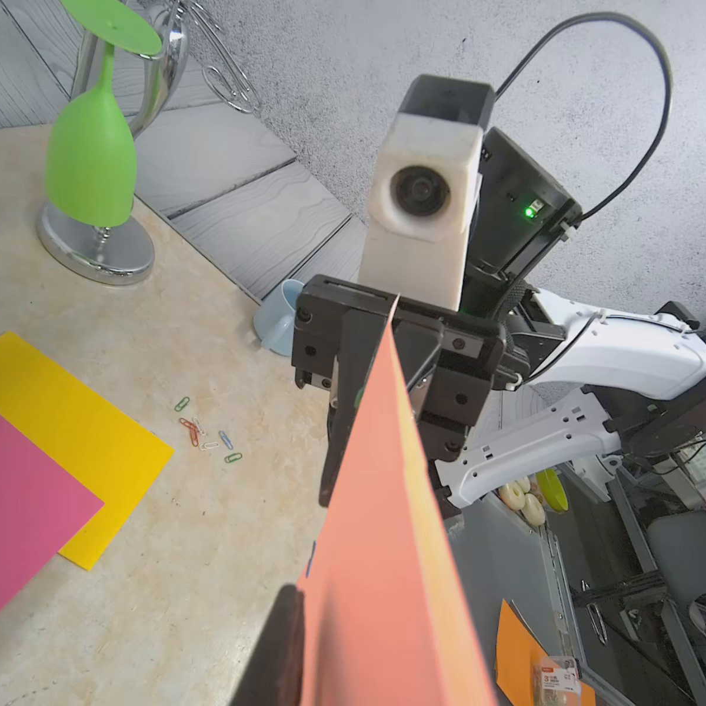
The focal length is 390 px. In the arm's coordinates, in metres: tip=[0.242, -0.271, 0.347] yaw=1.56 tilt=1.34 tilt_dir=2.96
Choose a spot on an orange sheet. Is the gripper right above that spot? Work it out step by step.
Orange sheet: at (391, 648)
Spot straight below the gripper: (317, 598)
Error right in the image ≈ -0.008 m (measured parallel to the ground, though from here the point appears right of the landing spot)
Error up in the image ≈ -0.017 m
Image right, in the arm's axes = (cos(yaw), sin(yaw)) = (cos(1.56), sin(1.56)) = (0.011, 1.000)
Image up, in the arm's axes = (-sin(yaw), cos(yaw)) = (-1.000, 0.011)
Move = error right × image right + error up × image up = -0.008 × (0.011, 1.000) + (-0.017) × (-1.000, 0.011) = (0.017, -0.008) m
Target = tip + move = (0.242, -0.271) + (0.017, -0.008) = (0.259, -0.279) m
Length of the move = √(0.017² + (-0.008)²) = 0.019 m
Lined up (within 0.02 m)? 0.019 < 0.02, so yes
